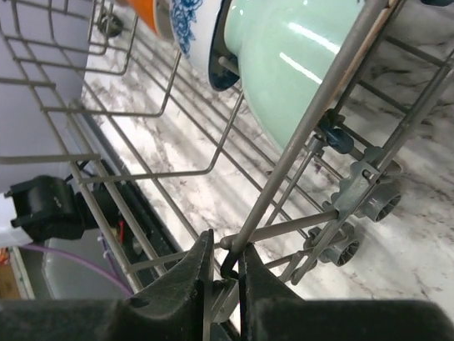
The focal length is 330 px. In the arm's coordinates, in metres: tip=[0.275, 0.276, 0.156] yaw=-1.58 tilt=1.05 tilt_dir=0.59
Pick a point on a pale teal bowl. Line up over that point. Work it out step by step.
Pale teal bowl: pixel (286, 41)
Where the gripper would land: (368, 215)
Offset right in the picture ≈ 0.029 m (as if seen from straight overhead; perspective puts the point's pixel left of the landing spot)
Offset up in the picture ≈ 0.082 m
Picture right, in the arm's axes = (cos(yaw), sin(yaw)) = (cos(-1.58), sin(-1.58)) = (-0.009, -1.000)
Picture up, in the arm's axes = (-sin(yaw), cos(yaw)) = (1.000, -0.009)
Move = offset right × picture right + offset up × picture up = 0.029 × (-0.009, -1.000) + 0.082 × (1.000, -0.009) = (0.082, -0.030) m
New position = tip + move = (0.275, 0.276) + (0.082, -0.030) = (0.357, 0.246) m
Length of the move = √(0.082² + (-0.030)²) = 0.087 m
Lined up already (within 0.02 m)? 0.087 ≥ 0.02, so no
